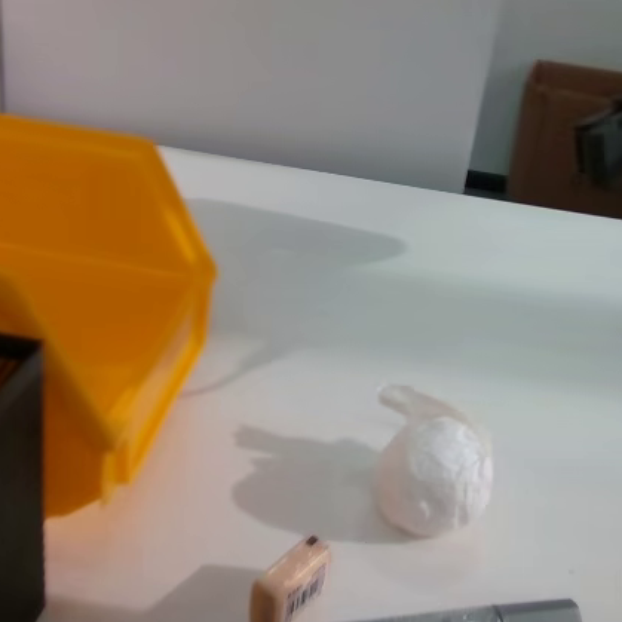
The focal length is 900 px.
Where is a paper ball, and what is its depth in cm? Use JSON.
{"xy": [437, 478], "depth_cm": 36.3}
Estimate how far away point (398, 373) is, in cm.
48.6
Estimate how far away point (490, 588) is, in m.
0.36
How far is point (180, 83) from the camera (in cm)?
75.9
